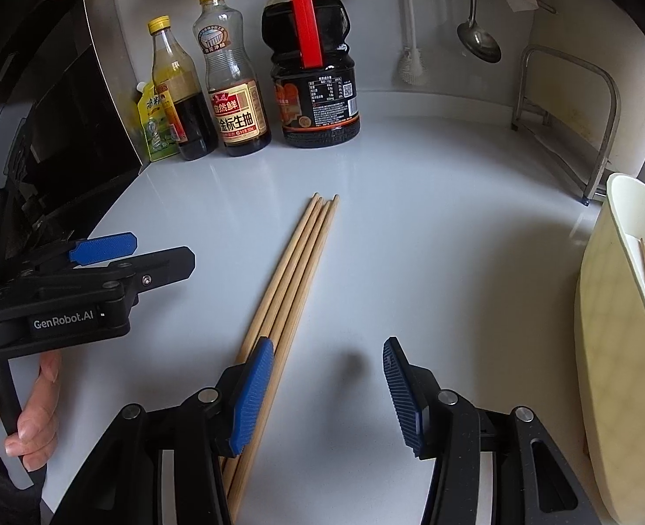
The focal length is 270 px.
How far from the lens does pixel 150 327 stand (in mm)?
168

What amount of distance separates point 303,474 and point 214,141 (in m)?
0.427

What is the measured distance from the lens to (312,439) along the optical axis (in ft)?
0.360

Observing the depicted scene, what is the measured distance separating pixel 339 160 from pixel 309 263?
0.509 feet

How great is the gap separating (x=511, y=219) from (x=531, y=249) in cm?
3.7

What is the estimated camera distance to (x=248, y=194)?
0.260m

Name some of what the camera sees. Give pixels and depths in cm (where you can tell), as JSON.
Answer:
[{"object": "counter", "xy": [435, 211], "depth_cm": 20.5}, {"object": "chopsticks", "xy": [292, 299], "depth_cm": 16.3}, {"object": "metal ladle", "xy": [480, 37]}]

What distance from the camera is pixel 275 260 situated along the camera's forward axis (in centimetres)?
19.2

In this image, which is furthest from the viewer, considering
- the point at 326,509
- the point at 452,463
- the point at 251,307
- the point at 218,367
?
the point at 251,307

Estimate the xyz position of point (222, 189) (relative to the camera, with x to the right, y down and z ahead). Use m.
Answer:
(-0.112, -0.083, 0.279)

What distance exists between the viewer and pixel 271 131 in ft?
1.232

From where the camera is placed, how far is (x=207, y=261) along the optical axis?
20.3 cm

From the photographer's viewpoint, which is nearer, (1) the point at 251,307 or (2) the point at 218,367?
(2) the point at 218,367

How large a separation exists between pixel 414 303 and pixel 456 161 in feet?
0.654

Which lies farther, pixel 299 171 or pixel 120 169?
pixel 120 169

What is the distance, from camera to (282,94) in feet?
0.880

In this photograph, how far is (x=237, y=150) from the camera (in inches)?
12.76

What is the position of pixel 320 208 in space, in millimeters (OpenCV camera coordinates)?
(-2, -45, 221)
